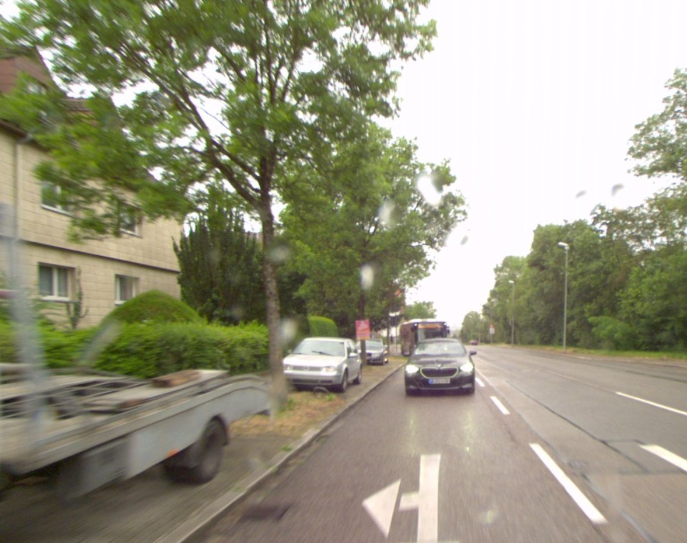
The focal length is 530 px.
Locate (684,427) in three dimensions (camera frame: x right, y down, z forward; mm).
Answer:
(5389, 2403, 7285)

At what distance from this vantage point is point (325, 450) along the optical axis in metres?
7.90

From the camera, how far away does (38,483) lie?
10.8ft

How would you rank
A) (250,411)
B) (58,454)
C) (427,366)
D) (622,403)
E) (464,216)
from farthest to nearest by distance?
(464,216) → (427,366) → (622,403) → (250,411) → (58,454)

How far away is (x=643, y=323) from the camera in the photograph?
37.2 meters

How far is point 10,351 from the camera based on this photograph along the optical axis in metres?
3.23

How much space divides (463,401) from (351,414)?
2580mm

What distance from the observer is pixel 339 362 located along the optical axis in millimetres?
14020

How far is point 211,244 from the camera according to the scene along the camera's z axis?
21.2 m

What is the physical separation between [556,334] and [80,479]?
6659 cm

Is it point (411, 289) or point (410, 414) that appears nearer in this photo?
point (410, 414)

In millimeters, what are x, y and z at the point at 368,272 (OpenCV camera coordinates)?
(1203, 81, 21173)

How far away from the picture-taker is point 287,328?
2840 centimetres

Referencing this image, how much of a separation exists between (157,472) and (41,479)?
1.32m

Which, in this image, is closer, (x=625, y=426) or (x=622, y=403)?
(x=625, y=426)

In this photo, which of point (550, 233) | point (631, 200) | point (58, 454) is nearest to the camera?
point (58, 454)

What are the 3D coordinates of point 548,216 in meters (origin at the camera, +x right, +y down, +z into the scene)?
(24.44, -6.53, 59.92)

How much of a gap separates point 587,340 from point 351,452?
164ft

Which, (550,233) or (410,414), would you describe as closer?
(410,414)

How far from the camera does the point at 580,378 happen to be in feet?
51.2

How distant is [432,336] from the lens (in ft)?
129

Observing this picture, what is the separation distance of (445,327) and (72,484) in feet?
118

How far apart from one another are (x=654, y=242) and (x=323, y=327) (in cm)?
3440
